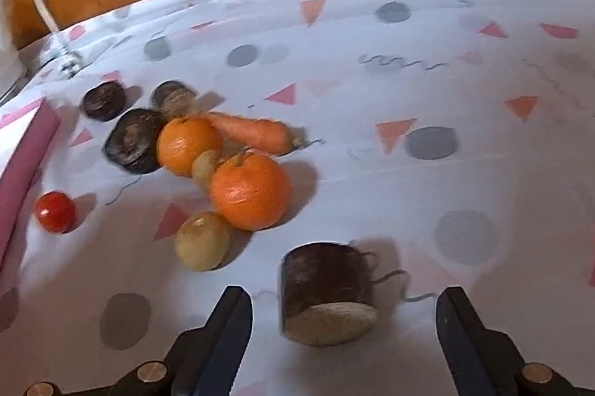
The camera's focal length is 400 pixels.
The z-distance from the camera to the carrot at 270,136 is 23 centimetres.
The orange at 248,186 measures 4 centimetres across.
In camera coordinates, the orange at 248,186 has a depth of 18 centimetres.
